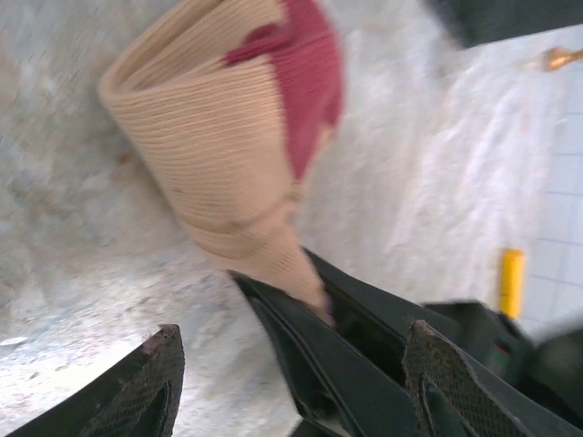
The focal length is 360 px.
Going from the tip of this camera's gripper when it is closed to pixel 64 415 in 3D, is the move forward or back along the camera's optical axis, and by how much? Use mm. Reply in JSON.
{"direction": "back", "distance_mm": 41}

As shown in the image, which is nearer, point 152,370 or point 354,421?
point 152,370

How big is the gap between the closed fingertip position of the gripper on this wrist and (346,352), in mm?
31

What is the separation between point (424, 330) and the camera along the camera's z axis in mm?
85

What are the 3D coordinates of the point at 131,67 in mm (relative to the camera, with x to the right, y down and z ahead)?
(-50, -48, 112)

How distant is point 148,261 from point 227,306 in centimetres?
4.4

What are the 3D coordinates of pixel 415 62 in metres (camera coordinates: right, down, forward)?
(0.087, -0.109, 0.245)

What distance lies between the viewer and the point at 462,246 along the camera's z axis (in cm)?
34.0

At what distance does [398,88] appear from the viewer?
0.769 feet

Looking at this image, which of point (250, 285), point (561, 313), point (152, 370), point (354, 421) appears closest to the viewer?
point (152, 370)

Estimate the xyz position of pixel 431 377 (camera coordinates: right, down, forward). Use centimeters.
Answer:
(3.2, 3.5, 7.9)

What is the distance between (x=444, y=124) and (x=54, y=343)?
28.7 cm

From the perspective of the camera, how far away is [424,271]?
0.294 m

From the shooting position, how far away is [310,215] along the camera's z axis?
0.636 feet

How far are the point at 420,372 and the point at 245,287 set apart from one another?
0.230ft

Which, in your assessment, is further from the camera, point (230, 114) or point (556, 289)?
point (556, 289)

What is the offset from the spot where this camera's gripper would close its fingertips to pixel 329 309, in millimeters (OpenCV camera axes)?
(13, 1, 40)

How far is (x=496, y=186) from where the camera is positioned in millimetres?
384

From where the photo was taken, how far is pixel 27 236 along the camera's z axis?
11.0cm

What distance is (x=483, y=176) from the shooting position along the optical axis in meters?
0.353

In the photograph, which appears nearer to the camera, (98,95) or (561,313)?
(98,95)

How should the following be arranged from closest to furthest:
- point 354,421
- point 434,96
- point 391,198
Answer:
point 354,421
point 391,198
point 434,96

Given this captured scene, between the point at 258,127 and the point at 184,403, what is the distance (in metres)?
0.128

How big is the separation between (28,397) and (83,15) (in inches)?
4.94

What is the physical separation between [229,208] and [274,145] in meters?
0.022

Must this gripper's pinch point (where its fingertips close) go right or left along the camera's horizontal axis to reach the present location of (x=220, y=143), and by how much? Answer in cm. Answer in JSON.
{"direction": "left", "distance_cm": 2.0}

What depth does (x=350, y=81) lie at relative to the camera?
0.662ft
